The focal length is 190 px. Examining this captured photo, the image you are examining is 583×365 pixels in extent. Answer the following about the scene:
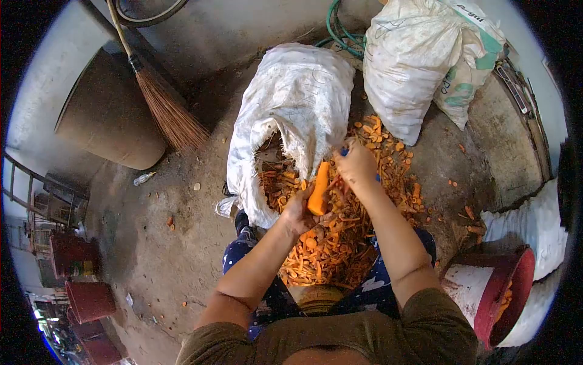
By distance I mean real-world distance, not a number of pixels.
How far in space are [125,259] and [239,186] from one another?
4.064 ft

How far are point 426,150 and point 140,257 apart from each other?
2.004m

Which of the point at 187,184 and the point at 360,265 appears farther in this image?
the point at 187,184

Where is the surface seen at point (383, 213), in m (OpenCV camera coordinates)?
(0.176, 0.052, 0.312)

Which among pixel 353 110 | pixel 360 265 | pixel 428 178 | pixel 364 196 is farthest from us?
pixel 353 110

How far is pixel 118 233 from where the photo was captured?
3.382 feet

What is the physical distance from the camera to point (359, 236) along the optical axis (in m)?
0.696

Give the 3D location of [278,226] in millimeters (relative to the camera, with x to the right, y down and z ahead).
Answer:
(-21, 79, 357)

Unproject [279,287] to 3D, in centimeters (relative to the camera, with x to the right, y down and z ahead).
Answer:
(-2.3, 24.9, 40.8)

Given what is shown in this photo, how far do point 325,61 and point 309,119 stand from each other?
0.321 meters

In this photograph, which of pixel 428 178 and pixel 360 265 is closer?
pixel 360 265

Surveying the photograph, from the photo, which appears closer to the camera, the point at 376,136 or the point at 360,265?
the point at 360,265

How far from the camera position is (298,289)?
79.5 centimetres

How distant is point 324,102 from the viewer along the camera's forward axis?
2.578 ft

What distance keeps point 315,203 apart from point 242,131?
2.166 feet

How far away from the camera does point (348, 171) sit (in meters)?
0.335

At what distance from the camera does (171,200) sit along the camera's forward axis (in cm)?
100.8

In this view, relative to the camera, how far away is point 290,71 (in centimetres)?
77.0

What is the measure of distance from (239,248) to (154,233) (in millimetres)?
955

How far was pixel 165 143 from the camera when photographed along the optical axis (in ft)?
3.512

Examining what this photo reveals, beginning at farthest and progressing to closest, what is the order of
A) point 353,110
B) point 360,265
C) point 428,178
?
1. point 353,110
2. point 428,178
3. point 360,265

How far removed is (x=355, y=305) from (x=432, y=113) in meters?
1.202

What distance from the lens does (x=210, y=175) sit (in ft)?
3.290
